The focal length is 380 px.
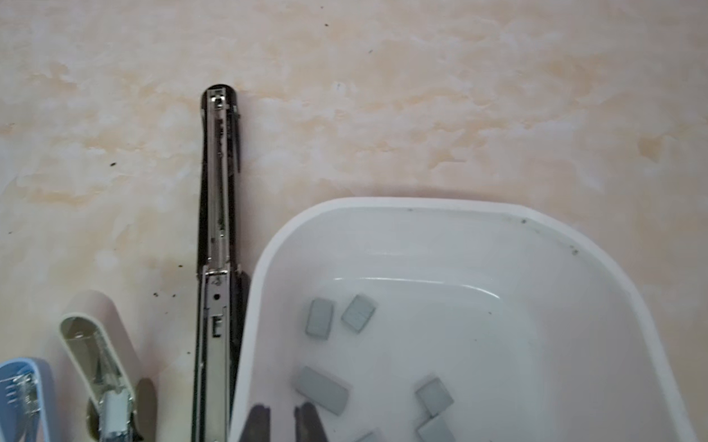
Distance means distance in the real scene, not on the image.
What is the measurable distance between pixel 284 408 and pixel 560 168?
237 mm

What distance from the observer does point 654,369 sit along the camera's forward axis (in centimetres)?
17.5

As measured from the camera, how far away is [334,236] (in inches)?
8.09

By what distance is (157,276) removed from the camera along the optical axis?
229mm

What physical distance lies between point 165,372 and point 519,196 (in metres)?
0.25

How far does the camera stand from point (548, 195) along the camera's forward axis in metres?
0.28

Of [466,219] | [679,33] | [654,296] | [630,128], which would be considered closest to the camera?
[466,219]

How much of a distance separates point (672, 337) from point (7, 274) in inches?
15.95

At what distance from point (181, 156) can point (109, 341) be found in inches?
6.04

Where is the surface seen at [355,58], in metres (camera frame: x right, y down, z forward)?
(-0.001, -0.133, 0.332)

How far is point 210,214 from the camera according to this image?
8.83 inches

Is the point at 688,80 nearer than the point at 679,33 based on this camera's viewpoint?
Yes

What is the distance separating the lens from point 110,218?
9.61 inches

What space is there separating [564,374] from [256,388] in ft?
0.53

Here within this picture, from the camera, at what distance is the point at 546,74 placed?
0.34m

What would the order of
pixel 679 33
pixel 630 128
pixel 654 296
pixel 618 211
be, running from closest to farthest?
pixel 654 296 < pixel 618 211 < pixel 630 128 < pixel 679 33

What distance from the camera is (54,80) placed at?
298mm

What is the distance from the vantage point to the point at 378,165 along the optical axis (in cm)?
28.3

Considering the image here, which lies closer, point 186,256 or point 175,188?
point 186,256

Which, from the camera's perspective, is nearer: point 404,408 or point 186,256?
point 404,408

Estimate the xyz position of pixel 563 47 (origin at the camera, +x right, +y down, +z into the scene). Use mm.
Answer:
(168, -137, 352)

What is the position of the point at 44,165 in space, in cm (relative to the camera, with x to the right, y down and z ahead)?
(-24.7, -4.1, 25.8)

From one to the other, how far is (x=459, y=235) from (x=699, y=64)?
0.28 metres
